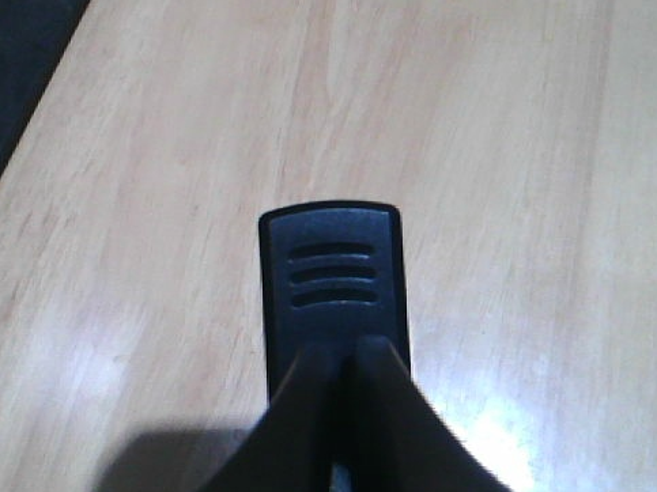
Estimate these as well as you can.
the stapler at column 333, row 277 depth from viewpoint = 145 mm.
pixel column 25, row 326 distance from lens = 244 mm.
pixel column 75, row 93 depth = 277 mm.
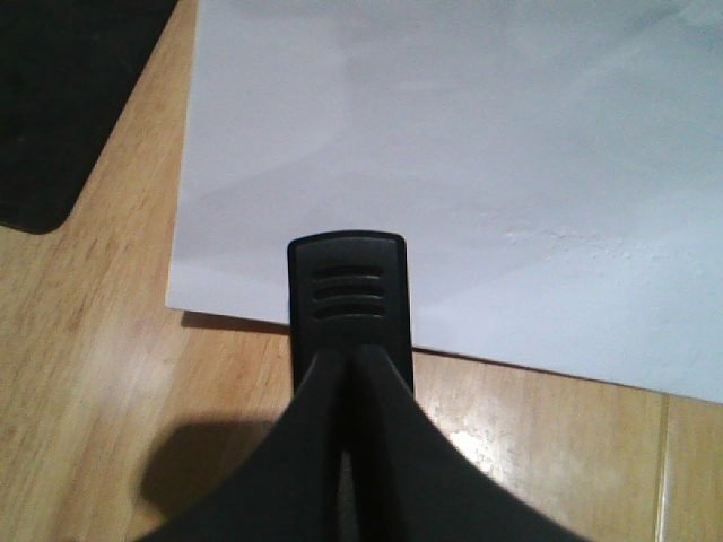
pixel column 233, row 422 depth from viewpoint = 222 mm.
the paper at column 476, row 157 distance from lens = 259 mm.
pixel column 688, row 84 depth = 271 mm.
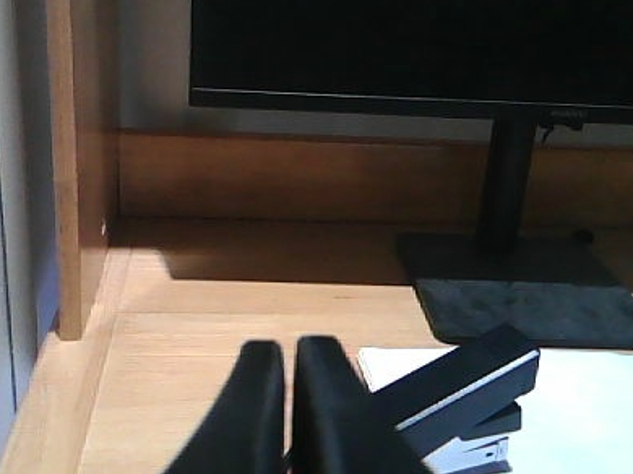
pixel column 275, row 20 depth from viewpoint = 525 mm.
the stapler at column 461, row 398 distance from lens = 406 mm.
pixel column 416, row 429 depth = 401 mm.
